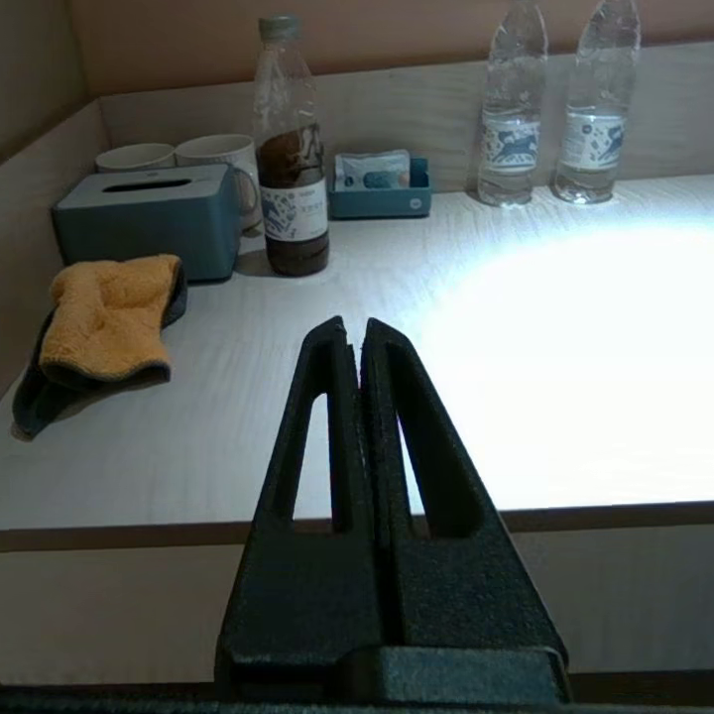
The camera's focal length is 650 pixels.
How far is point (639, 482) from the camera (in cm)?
38.3
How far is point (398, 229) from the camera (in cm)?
72.2
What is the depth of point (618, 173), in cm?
78.2
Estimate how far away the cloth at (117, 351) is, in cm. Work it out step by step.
Actual span ≈ 9.7 cm
Endpoints: (40, 333), (169, 363)
Span in the image = √((169 - 40)² + (363 - 333)²) = 132 px
Depth = focal length · actual span / span in the image = 650 · 9.7 / 132 = 47.8 cm
